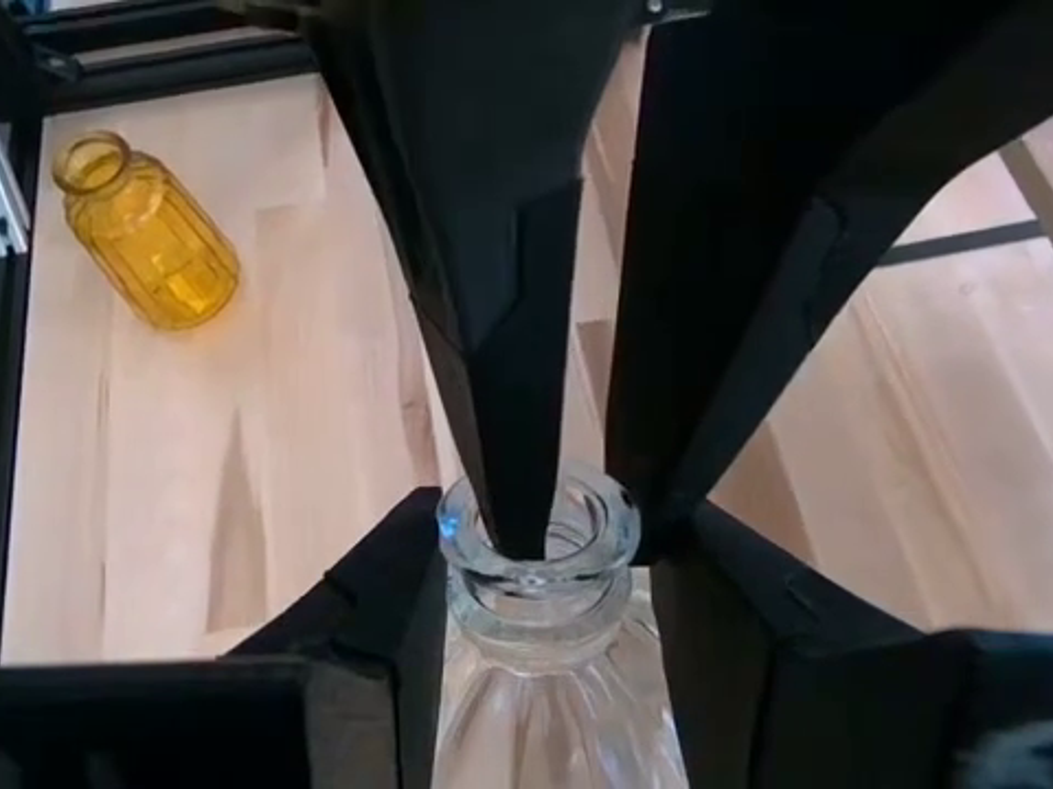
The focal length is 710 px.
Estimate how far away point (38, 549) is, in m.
0.363
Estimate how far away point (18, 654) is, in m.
0.345
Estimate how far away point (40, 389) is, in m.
0.395
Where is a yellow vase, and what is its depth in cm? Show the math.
Location: (150, 237)
Opposite edges: (71, 142), (213, 315)
Apparent span = √((213 - 71)² + (315 - 142)²) = 224 px
Physical span ≈ 10.9 cm
Distance from the camera = focal length × physical span / apparent span = 710 × 10.9 / 224 = 34.5 cm
